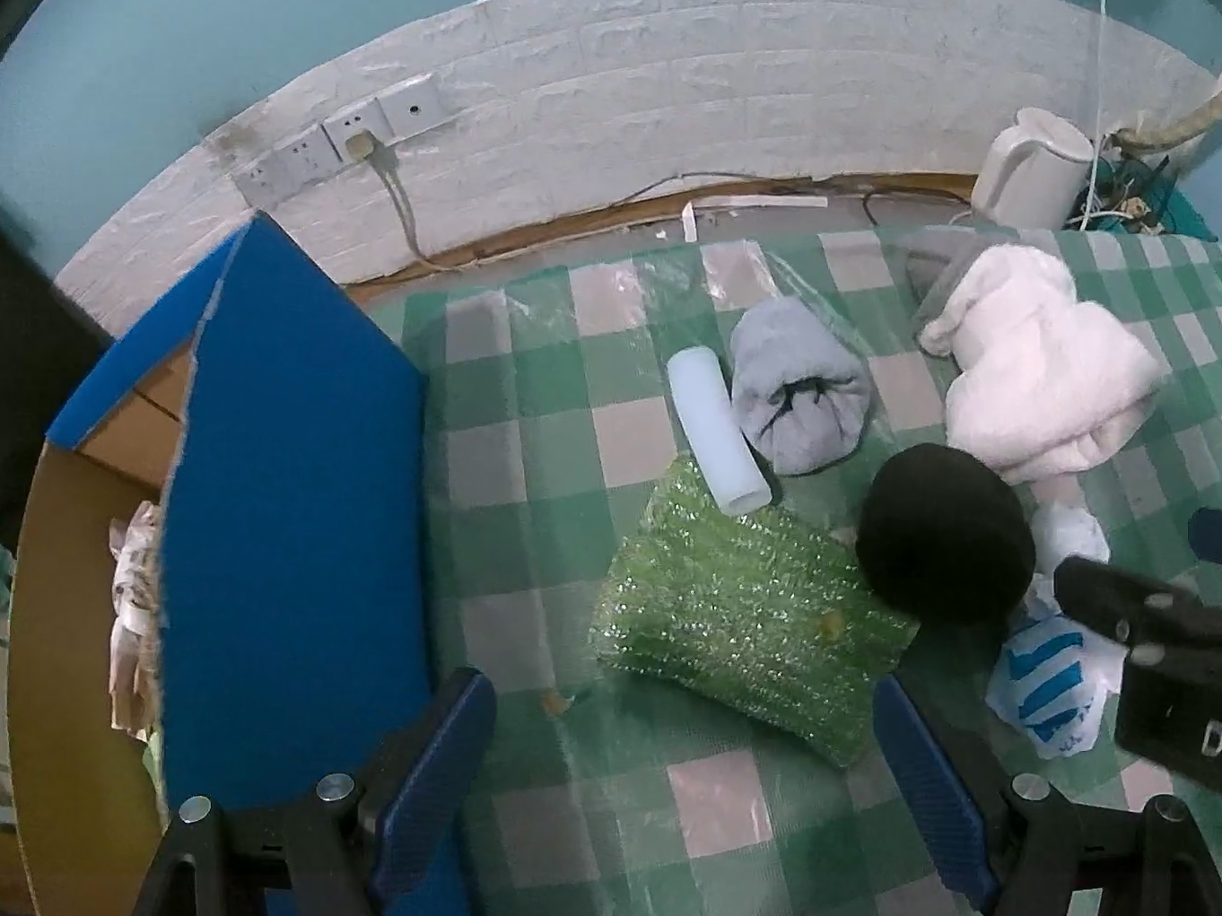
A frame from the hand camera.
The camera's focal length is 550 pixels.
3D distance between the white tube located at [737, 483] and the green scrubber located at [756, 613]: 0.045 meters
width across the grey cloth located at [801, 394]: 0.063 meters
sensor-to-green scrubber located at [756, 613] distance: 0.181 meters
